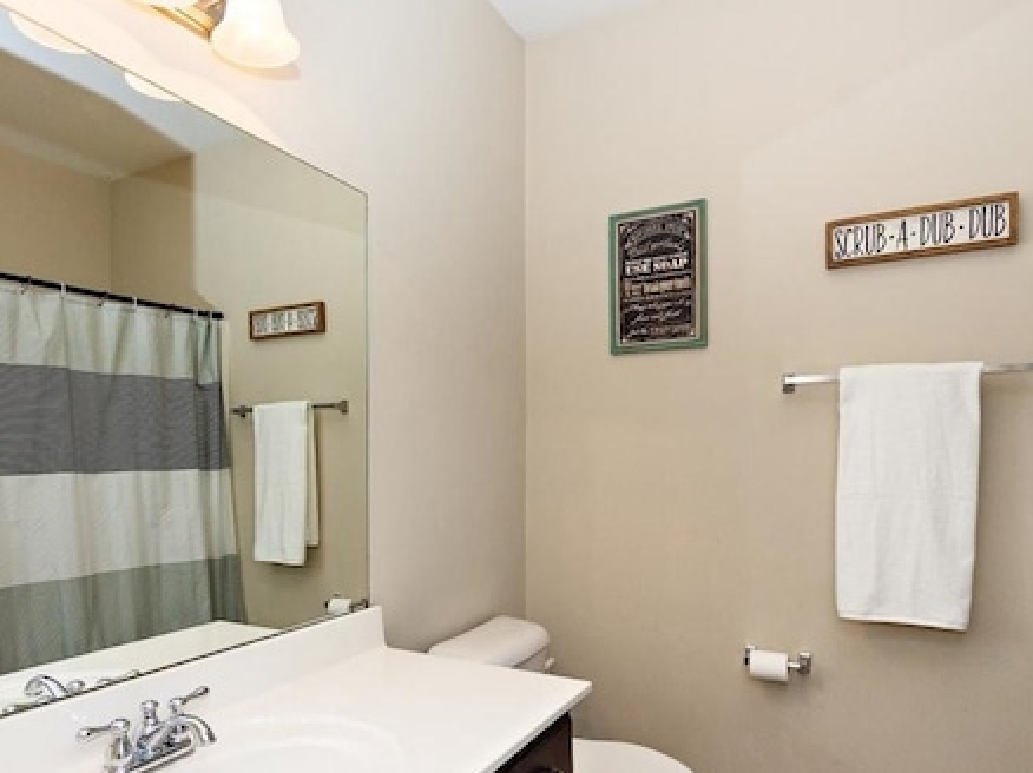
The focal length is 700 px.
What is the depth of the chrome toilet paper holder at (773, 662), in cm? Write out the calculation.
Edge pixels: (742, 661), (811, 669)
Physical size ≈ 19.4 cm
Apparent size = √((811 - 742)² + (669 - 661)²) = 69 px
Depth = focal length × physical size / apparent size = 700 × 19.4 / 69 = 196.8 cm
